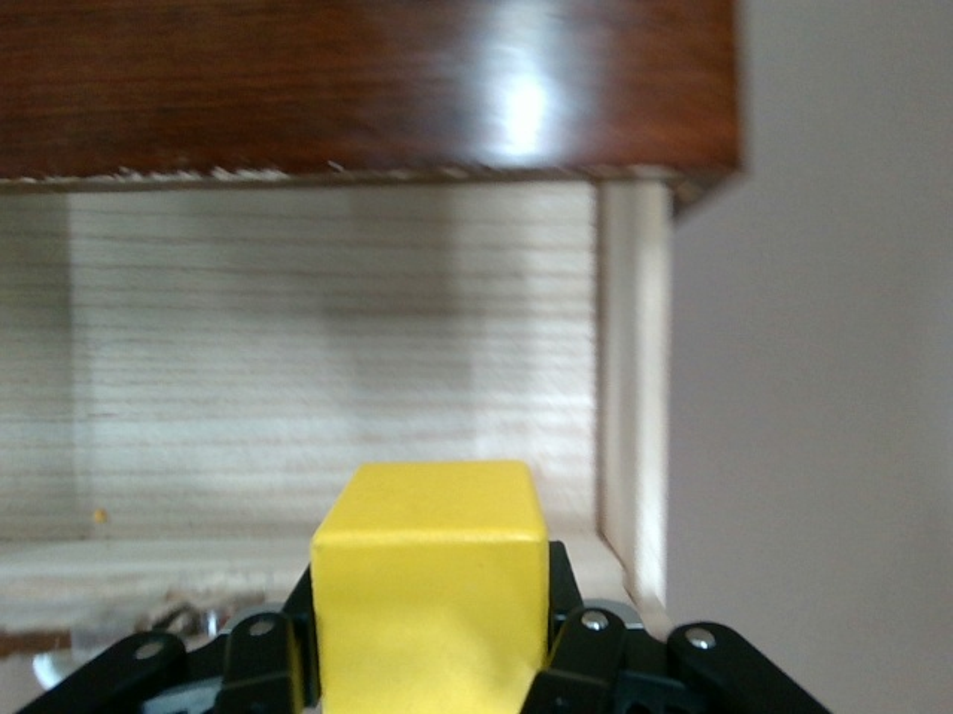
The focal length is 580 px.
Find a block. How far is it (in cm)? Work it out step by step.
Position in the image: (432, 551)
Endpoints: (313, 587), (547, 587)
Size in pixels = 547 - 313 = 234 px
Physical size ≈ 4.9 cm
Depth = focal length * physical size / size in pixels = 580 * 4.9 / 234 = 12.1 cm
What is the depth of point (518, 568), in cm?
11.9
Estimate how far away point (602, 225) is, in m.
0.264
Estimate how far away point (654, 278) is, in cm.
17.4
